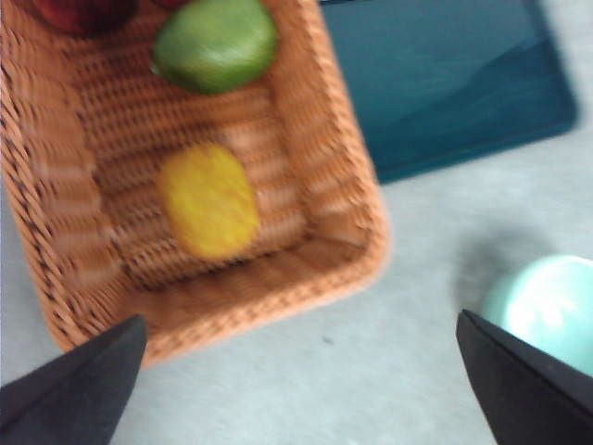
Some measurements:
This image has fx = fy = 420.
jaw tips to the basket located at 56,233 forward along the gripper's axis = 4.0 in
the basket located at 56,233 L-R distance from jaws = Left 5.1 in
